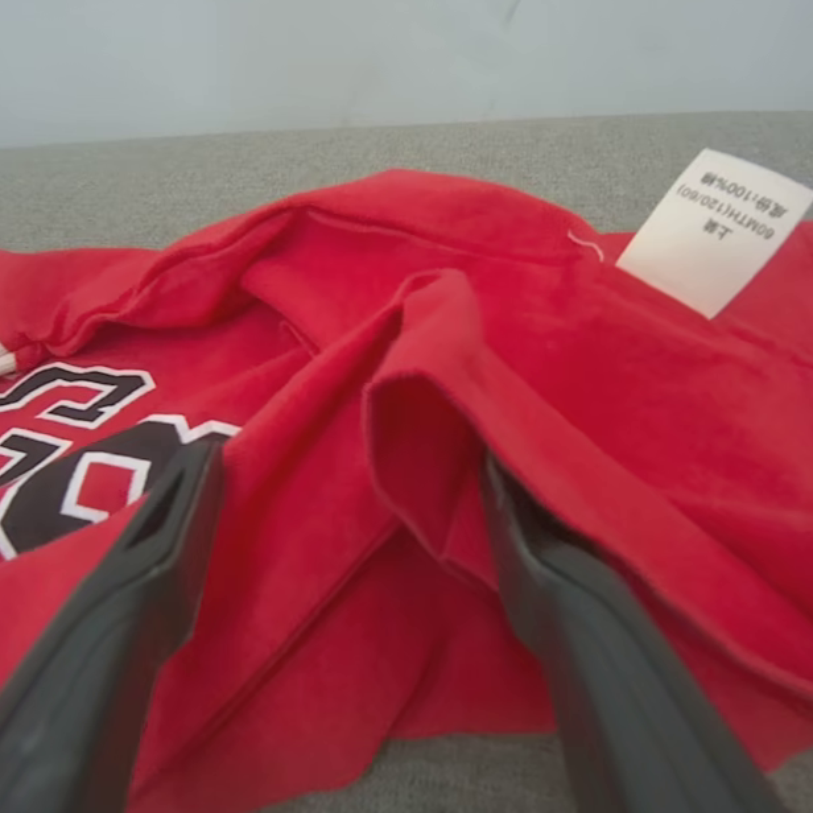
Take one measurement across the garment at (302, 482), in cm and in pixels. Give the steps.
Real size: about 13.0 cm
Endpoints: (283, 201), (323, 788)
Size in pixels = sqrt((323 - 283)^2 + (788 - 201)^2) = 588 px
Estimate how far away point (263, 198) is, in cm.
24.7
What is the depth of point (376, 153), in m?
0.275
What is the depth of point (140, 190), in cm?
27.1
